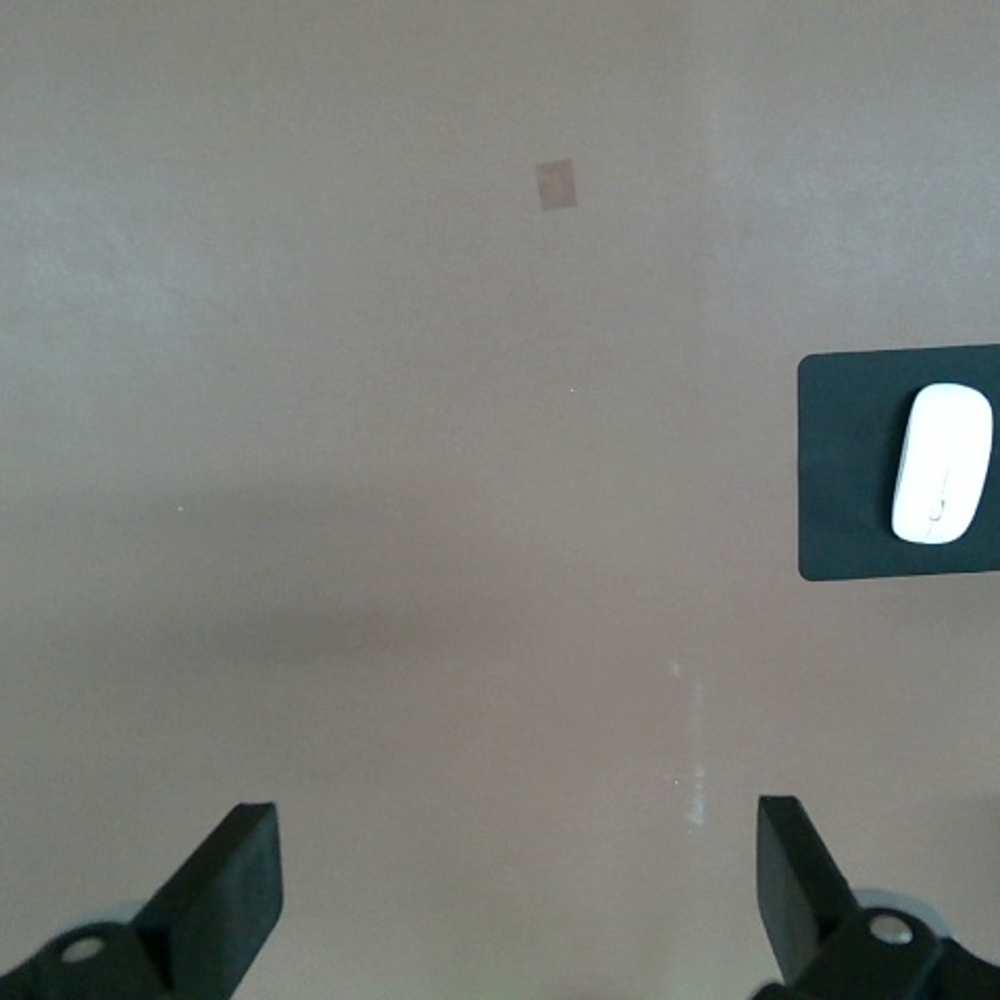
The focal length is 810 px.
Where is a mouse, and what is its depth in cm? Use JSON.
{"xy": [948, 436], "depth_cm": 54.3}
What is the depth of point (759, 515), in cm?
57.7
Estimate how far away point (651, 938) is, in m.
0.655
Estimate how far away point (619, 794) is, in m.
0.626
